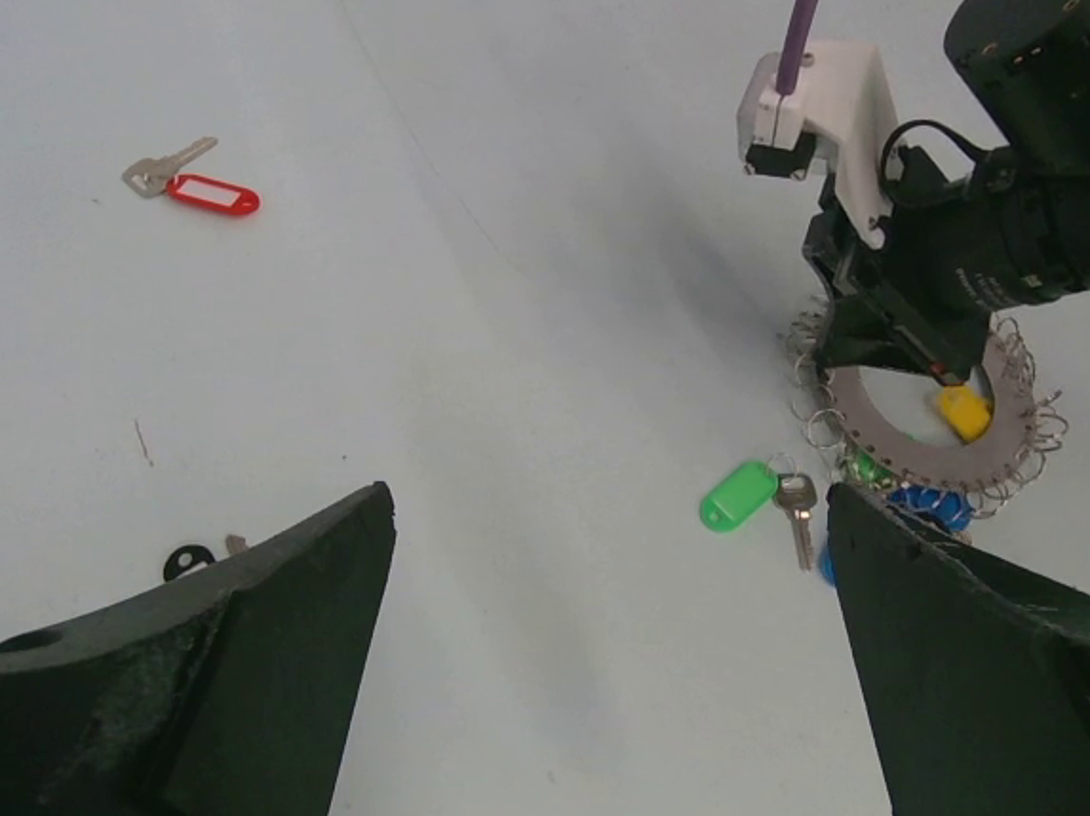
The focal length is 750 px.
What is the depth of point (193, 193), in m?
0.394
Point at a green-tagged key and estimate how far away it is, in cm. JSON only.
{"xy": [750, 485], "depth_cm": 39.1}
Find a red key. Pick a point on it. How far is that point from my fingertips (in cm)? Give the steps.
Where the fingertips would meet: pixel (605, 503), depth ≈ 14.9 cm
Red key: pixel (200, 191), depth ≈ 39.6 cm
Forward = object depth - fingertip depth = 39.6 - 14.9 = 24.7 cm
Right of the fingertips ≈ -22.1 cm
Down from the fingertips ≈ -13.8 cm
Total distance = √(forward² + right² + down²) = √(24.7² + (-22.1)² + (-13.8)²) = 35.9 cm
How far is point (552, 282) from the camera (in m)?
0.420
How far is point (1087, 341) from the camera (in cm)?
47.9
